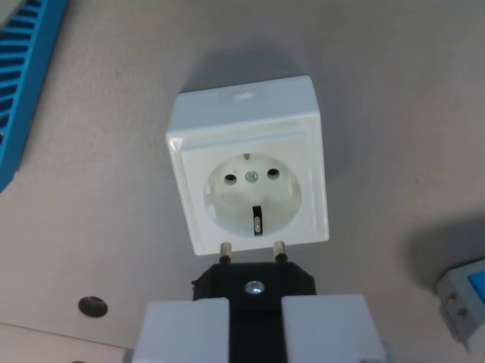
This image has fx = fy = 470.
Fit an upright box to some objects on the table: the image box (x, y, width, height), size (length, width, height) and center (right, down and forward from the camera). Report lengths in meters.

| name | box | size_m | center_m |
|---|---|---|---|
| white power socket | [166, 76, 163, 179] | [0.059, 0.058, 0.050] | [0.004, -0.009, 0.208] |

